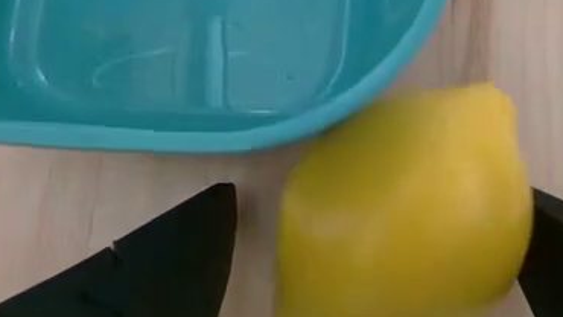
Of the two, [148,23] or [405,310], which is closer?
[405,310]

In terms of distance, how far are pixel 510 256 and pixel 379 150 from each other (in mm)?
28

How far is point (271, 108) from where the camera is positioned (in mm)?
114

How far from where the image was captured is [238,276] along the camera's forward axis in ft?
0.370

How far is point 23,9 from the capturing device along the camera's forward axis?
0.398ft

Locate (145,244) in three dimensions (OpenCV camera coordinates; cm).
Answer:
(-2.0, 1.3, 7.8)

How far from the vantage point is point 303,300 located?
8.8cm

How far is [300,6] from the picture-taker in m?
0.116

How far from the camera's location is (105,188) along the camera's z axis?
0.119 metres

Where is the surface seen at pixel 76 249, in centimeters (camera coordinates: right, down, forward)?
(-4.6, 2.0, 11.8)

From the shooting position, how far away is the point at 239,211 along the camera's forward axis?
0.376 ft

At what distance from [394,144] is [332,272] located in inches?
0.92

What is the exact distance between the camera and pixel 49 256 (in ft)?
0.387

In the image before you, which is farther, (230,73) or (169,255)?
(230,73)

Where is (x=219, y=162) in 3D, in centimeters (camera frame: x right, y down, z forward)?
(-1.4, 0.1, 11.6)

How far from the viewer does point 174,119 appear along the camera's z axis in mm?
115

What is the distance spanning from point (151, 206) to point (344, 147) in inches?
2.06

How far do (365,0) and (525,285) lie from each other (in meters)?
0.069

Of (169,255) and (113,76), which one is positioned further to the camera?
(113,76)

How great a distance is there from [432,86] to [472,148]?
3.7 cm

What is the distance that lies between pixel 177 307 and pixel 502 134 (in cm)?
6.0
